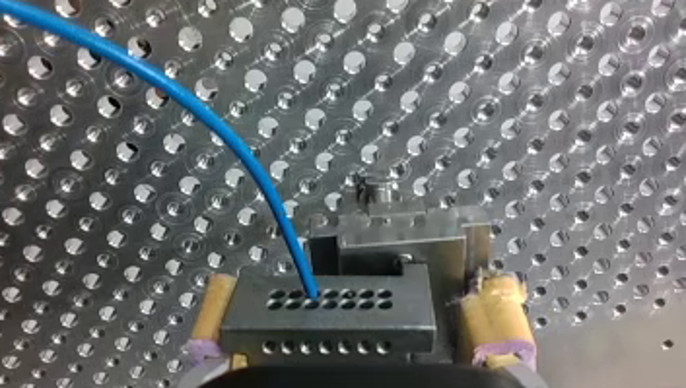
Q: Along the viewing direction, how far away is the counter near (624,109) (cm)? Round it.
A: Its depth is about 24 cm.
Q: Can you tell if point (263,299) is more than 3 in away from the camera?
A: yep
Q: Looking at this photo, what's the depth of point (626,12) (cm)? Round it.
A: It's roughly 22 cm from the lens.
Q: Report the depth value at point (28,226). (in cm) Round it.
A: About 26 cm.
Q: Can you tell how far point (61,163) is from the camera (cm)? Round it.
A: Approximately 25 cm.
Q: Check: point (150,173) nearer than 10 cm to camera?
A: nope
